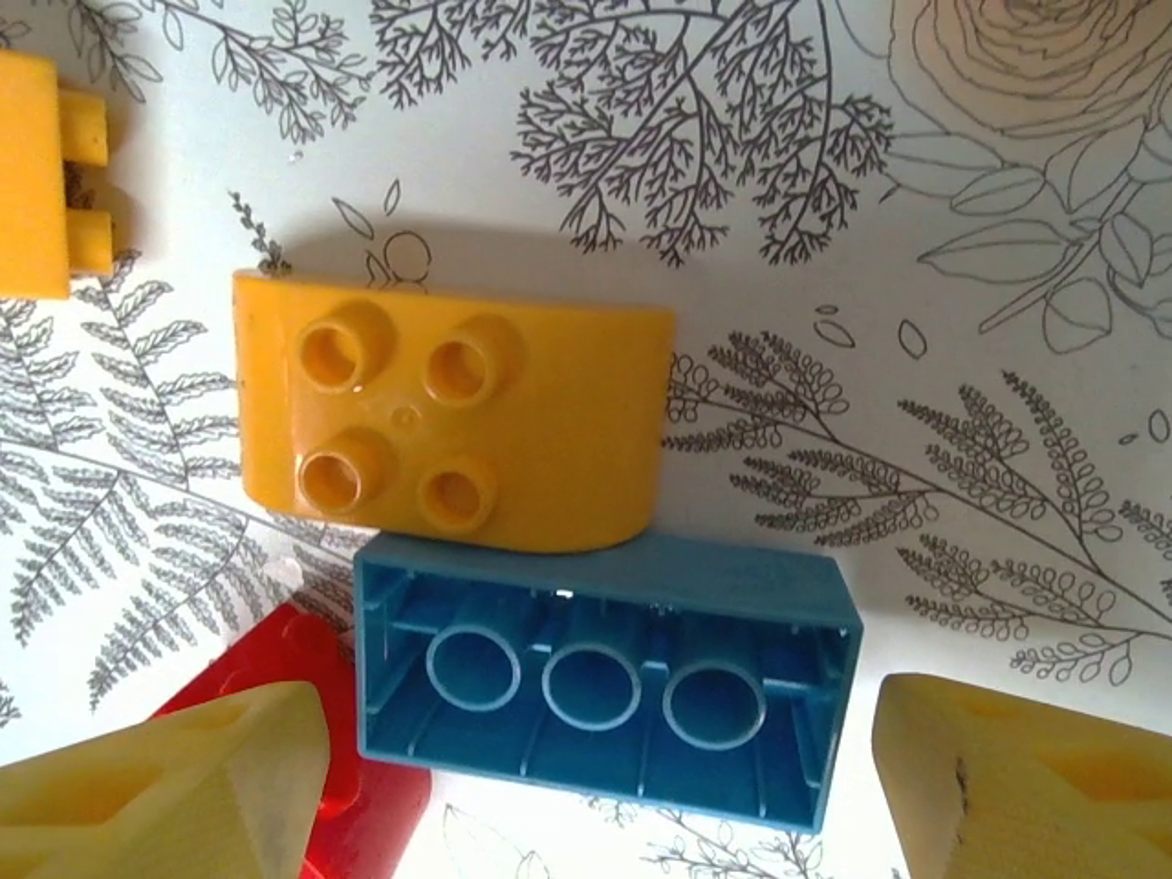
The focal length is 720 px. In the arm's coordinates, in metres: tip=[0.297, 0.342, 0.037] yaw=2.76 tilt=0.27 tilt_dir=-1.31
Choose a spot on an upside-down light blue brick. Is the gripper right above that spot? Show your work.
Upside-down light blue brick: pixel (605, 687)
Going straight down, the gripper lands at: (601, 708)
Gap right in the image ~ 0.000 m
Gap up in the image ~ 0.001 m
Image right, in the arm's axes = (cos(yaw), sin(yaw)) = (cos(2.76), sin(2.76)) = (-0.928, 0.372)
Image up, in the arm's axes = (-sin(yaw), cos(yaw)) = (-0.372, -0.928)
Move = gap right * image right + gap up * image up = 0.000 * (-0.928, 0.372) + 0.001 * (-0.372, -0.928) = (0.000, -0.001) m
Goal = tip + move = (0.297, 0.342) + (0.000, -0.001) = (0.297, 0.341) m
Distance to move = sqrt(0.000**2 + (-0.001)**2) = 0.001 m
Lined up (within 0.02 m)? 0.001 < 0.02, so yes
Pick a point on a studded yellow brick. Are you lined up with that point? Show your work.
Studded yellow brick: pixel (449, 431)
Going straight down, the gripper lands at: (601, 708)
Gap right in the image ~ -0.019 m
Gap up in the image ~ 0.037 m
Image right, in the arm's axes = (cos(yaw), sin(yaw)) = (cos(2.76), sin(2.76)) = (-0.928, 0.372)
Image up, in the arm's axes = (-sin(yaw), cos(yaw)) = (-0.372, -0.928)
Move = gap right * image right + gap up * image up = -0.019 * (-0.928, 0.372) + 0.037 * (-0.372, -0.928) = (0.004, -0.041) m
Goal = tip + move = (0.297, 0.342) + (0.004, -0.041) = (0.301, 0.301) m
Distance to move = sqrt(0.004**2 + (-0.041)**2) = 0.041 m
Lined up (within 0.02 m)? 0.041 >= 0.02, so no
